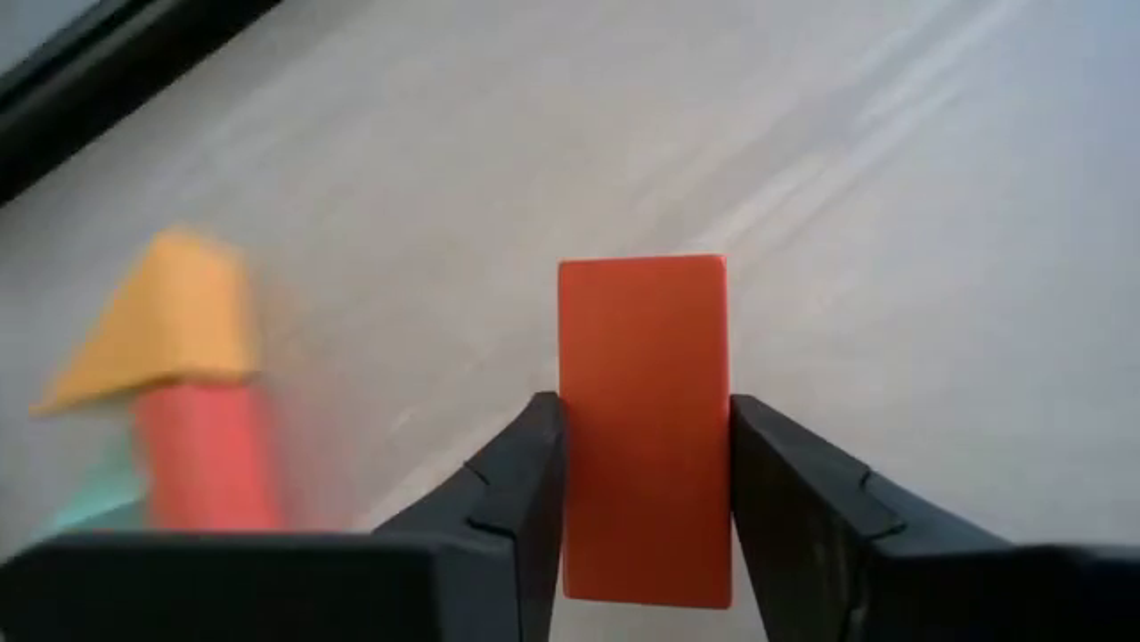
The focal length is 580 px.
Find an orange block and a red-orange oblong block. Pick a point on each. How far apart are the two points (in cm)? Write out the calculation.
Orange block: pixel (643, 305), depth ≈ 10.2 cm
Red-orange oblong block: pixel (203, 425), depth ≈ 14.8 cm
Difference in the image plane ≈ 11.2 cm
Depth difference = 14.8 - 10.2 = 4.6 cm
Total distance = sqrt(difference in the image plane^2 + depth difference^2) = sqrt(11.2^2 + 4.6^2) = 12.1 cm
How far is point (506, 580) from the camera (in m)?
0.061
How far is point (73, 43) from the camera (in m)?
0.193
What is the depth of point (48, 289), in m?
0.196
